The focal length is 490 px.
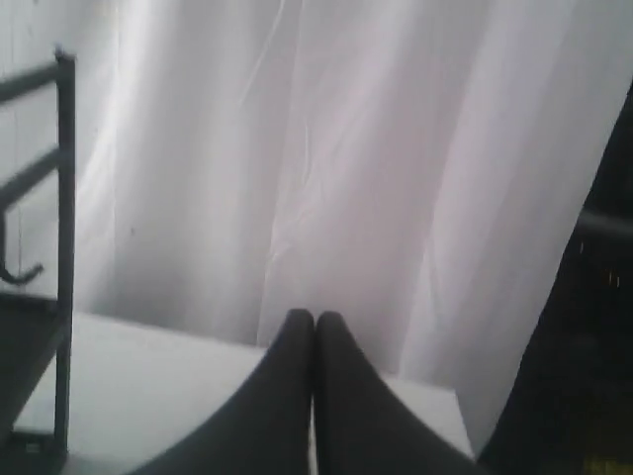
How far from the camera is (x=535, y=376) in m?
1.638

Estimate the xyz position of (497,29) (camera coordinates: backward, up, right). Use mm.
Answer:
(-584, 224, 217)

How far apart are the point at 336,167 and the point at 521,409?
3.926 ft

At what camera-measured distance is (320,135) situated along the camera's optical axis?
680mm

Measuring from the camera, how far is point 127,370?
626 millimetres

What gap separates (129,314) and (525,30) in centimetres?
72.8

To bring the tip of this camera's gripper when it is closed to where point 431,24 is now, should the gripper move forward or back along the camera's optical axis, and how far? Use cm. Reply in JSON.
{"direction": "forward", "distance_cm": 47.4}

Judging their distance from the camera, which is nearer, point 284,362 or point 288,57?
point 284,362

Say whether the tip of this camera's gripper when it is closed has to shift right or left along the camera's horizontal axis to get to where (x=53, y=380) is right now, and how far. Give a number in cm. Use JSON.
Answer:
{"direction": "left", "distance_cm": 31.0}

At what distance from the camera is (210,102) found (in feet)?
2.233

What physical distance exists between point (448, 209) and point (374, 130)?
15.6cm

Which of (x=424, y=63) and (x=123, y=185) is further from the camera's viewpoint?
(x=123, y=185)

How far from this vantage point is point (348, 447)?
6.3 centimetres

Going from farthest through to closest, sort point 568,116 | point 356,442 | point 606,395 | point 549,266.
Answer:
point 606,395, point 549,266, point 568,116, point 356,442

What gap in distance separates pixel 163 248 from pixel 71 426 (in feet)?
1.014

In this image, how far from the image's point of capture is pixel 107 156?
73.2 cm

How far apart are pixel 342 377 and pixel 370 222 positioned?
0.650 metres

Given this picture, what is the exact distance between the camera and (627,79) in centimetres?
58.7

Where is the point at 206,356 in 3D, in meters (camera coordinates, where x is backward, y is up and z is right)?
(-0.676, -0.191, -0.150)

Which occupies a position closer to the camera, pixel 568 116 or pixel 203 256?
pixel 568 116

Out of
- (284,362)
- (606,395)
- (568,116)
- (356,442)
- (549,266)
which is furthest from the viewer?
(606,395)

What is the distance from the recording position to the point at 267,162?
2.328ft

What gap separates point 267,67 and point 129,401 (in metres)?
0.451

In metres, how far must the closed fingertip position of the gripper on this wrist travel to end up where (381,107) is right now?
0.567

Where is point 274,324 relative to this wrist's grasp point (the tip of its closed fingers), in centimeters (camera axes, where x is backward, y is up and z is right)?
(-69.9, -14.6, -6.8)

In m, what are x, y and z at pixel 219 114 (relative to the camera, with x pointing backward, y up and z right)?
(-0.687, 0.146, -0.135)

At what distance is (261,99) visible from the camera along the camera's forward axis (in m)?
0.670
